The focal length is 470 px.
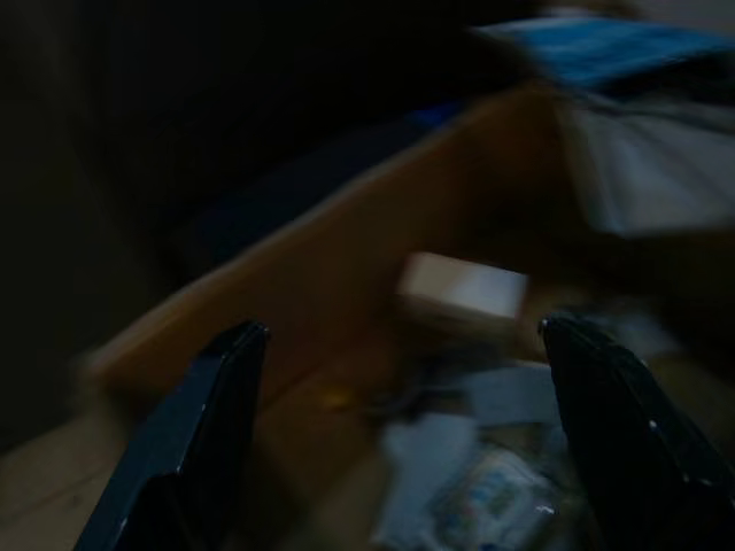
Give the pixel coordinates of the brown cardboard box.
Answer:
(345, 241)

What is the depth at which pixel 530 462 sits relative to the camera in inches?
12.91

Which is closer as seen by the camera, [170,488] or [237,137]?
[170,488]

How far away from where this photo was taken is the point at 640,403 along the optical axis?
7.5 cm

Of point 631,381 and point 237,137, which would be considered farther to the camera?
point 237,137

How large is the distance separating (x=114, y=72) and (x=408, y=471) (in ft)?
1.14

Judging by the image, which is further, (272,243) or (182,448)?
(272,243)

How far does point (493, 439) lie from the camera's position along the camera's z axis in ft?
1.13

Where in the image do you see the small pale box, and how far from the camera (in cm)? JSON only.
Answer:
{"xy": [462, 289], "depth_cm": 37.4}

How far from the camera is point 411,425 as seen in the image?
37.3 centimetres

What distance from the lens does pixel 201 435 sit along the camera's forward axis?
71 millimetres

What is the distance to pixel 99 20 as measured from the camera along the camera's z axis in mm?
296

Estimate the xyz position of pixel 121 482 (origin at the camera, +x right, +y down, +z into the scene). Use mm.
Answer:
(-35, 30, 65)

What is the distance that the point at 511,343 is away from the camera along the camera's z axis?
0.39 m

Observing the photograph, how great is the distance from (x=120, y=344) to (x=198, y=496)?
0.795 ft

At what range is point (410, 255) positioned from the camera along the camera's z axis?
0.40 meters

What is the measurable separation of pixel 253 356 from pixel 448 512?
0.919 ft

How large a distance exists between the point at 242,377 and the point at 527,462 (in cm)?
29.5

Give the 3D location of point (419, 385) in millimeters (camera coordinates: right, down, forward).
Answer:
(40, 95, 390)
